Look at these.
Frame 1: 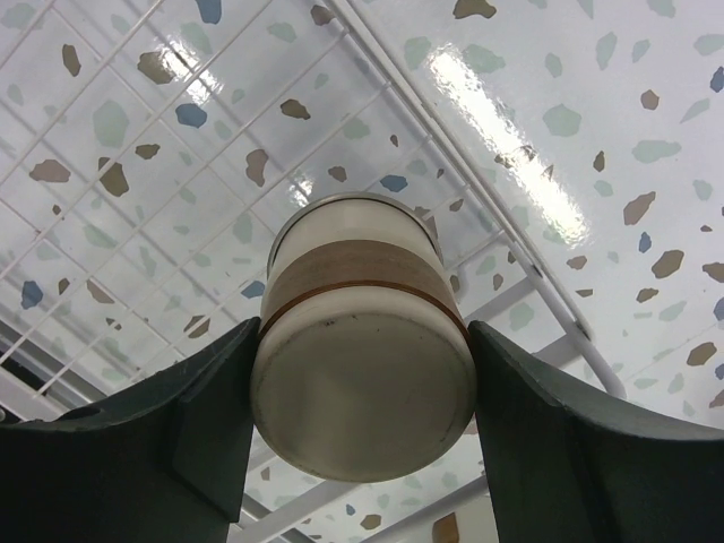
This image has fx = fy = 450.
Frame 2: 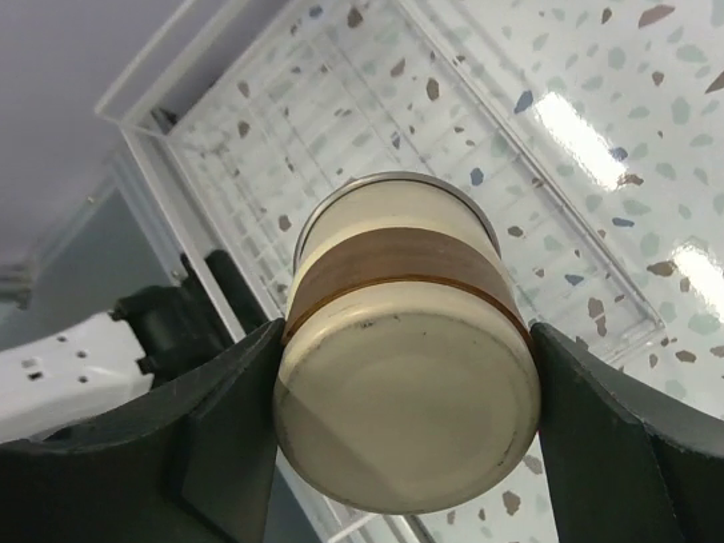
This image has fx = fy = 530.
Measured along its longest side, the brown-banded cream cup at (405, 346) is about 0.105 m.
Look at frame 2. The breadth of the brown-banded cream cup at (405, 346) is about 0.058 m.
